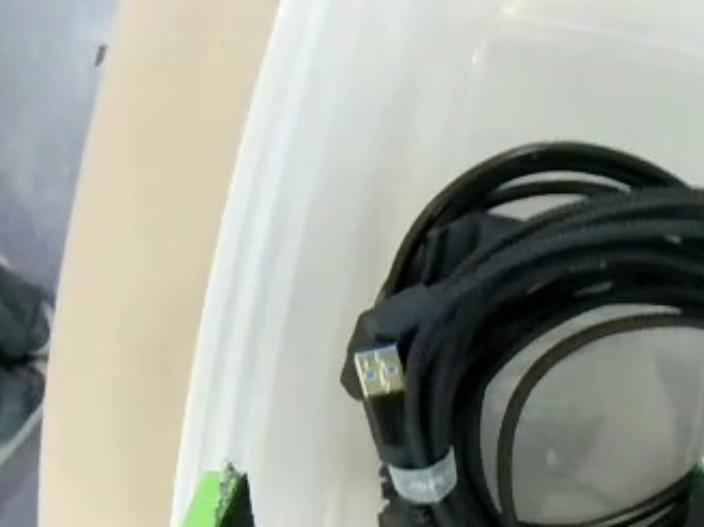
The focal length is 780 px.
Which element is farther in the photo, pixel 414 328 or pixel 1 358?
pixel 1 358

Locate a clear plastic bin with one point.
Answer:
(328, 123)

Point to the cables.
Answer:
[651,401]

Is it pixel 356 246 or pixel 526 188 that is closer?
pixel 526 188

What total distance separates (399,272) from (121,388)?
139 millimetres

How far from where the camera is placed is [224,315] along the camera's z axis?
7.75 inches

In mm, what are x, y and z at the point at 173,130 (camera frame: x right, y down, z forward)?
(-80, -59, 337)

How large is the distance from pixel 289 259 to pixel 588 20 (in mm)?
173

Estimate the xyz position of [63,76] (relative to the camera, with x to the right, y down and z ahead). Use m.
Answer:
(-0.538, -0.340, 1.348)

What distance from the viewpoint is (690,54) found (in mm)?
295

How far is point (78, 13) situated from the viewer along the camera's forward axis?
136.0 cm

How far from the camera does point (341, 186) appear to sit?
1.003 ft

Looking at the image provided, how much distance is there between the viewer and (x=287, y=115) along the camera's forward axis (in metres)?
0.21

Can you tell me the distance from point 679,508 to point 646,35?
0.19 meters

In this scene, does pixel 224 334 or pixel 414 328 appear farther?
pixel 414 328

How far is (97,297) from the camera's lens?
0.33 metres

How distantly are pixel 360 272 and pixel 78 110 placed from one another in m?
1.17

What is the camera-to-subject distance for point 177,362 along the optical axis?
0.32 m

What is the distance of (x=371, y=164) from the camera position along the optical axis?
1.014 feet
